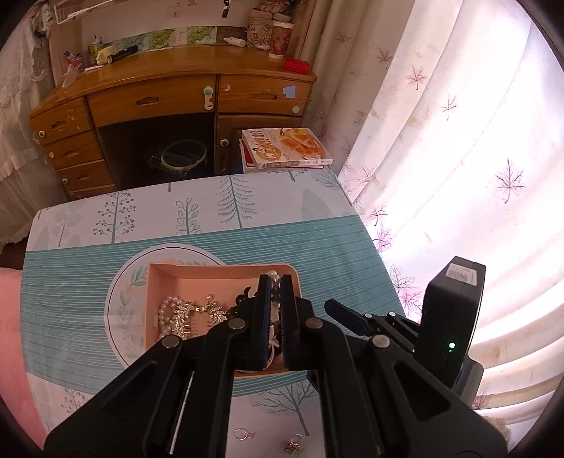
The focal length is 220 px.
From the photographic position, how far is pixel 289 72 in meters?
0.612

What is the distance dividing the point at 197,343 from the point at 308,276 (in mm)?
243

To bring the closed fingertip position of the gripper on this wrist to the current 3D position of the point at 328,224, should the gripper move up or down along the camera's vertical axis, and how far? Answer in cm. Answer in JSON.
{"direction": "up", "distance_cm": 2.9}

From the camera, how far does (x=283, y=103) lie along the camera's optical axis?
0.709 m

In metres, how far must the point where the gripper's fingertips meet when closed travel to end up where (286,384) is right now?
0.179

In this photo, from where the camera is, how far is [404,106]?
398 mm

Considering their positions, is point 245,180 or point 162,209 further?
point 245,180

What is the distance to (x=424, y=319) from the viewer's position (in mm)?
73

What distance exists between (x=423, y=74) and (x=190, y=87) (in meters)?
0.675

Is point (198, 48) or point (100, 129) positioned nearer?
point (100, 129)

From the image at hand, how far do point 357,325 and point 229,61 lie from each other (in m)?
0.831

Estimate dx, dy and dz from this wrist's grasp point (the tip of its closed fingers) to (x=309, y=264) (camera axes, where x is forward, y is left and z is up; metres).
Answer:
(0.176, -0.048, -0.027)

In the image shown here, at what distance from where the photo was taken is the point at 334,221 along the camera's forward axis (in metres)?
0.361

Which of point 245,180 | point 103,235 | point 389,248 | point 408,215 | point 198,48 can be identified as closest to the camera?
point 103,235

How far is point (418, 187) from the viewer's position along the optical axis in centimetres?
37.2

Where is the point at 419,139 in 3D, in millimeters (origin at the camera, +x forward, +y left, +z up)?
(349, -291, 166)

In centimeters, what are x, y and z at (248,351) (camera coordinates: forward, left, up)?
(6.5, 1.0, -4.6)

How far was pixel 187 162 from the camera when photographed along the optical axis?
3.106 feet

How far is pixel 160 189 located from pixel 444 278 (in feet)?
1.253

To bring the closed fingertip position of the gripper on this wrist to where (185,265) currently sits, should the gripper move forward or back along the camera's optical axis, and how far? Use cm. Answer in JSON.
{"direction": "forward", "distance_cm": 9.5}

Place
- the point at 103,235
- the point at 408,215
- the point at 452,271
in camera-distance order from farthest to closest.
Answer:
the point at 408,215, the point at 103,235, the point at 452,271

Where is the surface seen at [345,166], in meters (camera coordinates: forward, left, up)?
(0.657, -0.223, 0.176)

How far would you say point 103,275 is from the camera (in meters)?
0.229

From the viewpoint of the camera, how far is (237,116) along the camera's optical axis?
0.716 metres

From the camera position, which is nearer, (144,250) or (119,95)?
(144,250)

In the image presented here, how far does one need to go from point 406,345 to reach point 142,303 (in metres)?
0.292

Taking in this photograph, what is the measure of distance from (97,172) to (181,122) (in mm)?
447
